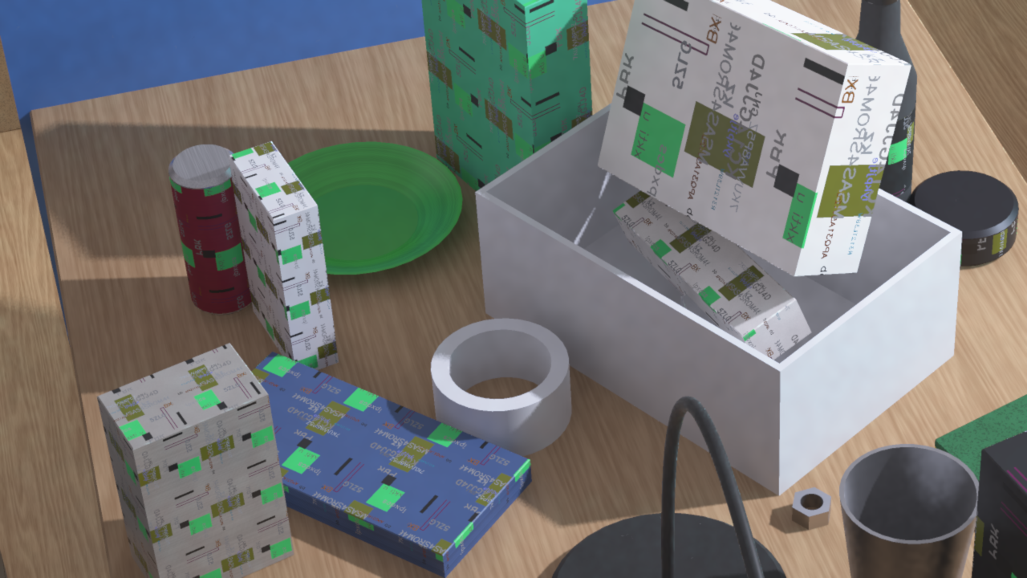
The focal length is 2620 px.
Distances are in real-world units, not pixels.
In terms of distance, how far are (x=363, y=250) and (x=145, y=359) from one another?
200 millimetres

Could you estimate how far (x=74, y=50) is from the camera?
225.3cm

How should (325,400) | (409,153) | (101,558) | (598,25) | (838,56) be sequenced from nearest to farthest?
1. (838,56)
2. (325,400)
3. (409,153)
4. (598,25)
5. (101,558)

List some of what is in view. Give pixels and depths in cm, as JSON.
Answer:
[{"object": "box", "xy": [198, 470], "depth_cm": 176.0}, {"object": "nut", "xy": [811, 515], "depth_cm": 183.6}]

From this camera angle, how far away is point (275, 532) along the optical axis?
1832mm

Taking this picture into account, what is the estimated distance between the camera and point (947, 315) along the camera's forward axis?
6.358ft

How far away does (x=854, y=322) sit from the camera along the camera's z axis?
1838 mm

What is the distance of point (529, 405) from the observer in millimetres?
1889

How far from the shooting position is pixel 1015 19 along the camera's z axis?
342.3 centimetres

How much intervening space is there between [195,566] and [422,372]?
0.882ft

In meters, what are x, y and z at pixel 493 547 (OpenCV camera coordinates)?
(-0.014, 0.182, 1.849)

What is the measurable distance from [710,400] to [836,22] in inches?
21.97

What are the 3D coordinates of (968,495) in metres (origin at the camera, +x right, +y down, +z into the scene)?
(0.299, 0.136, 1.722)

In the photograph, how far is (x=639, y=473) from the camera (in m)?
1.897

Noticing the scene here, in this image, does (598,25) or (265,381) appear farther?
(598,25)

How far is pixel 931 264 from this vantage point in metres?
1.884

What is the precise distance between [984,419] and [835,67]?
0.922 feet

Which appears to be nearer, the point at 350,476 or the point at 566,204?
the point at 350,476
